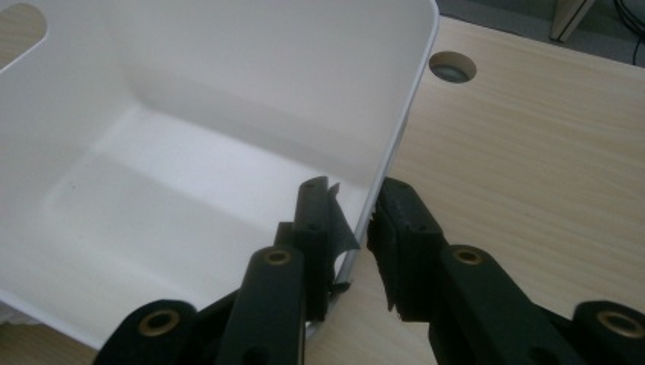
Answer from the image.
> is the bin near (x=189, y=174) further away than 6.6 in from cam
yes
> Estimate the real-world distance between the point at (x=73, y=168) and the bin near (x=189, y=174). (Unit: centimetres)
approximately 9.4 cm
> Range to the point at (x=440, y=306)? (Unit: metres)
approximately 0.071 m
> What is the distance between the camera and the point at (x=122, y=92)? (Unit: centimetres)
approximately 28.9 cm
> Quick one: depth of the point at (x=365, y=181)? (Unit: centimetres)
approximately 25.9 cm
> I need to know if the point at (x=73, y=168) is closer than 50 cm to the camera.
yes
